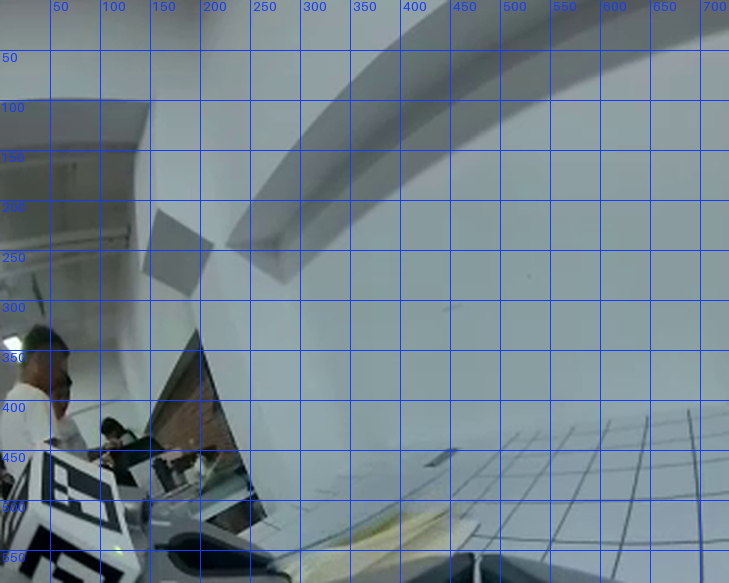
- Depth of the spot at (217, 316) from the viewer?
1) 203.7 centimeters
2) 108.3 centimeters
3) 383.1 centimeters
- 2
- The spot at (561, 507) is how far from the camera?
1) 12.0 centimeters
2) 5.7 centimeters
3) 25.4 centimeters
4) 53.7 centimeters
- 3
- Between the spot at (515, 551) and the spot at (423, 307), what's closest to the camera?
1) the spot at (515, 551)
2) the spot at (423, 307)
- 1
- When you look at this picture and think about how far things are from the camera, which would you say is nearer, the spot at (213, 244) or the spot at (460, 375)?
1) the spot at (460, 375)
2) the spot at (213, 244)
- 1
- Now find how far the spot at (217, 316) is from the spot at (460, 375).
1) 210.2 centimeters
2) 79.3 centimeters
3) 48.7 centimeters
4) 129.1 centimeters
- 2
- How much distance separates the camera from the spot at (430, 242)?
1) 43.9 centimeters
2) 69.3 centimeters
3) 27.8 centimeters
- 2
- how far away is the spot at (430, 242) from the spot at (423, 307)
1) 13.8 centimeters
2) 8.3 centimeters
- 1
